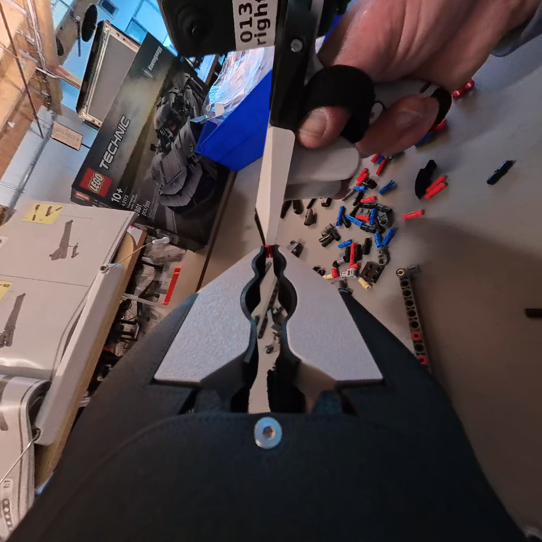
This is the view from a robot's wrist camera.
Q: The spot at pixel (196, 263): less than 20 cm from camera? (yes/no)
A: No.
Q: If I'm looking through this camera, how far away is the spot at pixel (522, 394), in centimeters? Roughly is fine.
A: It's 12 cm away.
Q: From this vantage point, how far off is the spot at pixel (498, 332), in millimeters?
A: 138 mm.
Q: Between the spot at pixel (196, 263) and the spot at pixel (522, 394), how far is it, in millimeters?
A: ~547 mm
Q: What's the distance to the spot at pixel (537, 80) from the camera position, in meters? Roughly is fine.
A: Looks like 0.17 m.
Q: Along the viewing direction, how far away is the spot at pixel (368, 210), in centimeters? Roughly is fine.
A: It's 23 cm away.
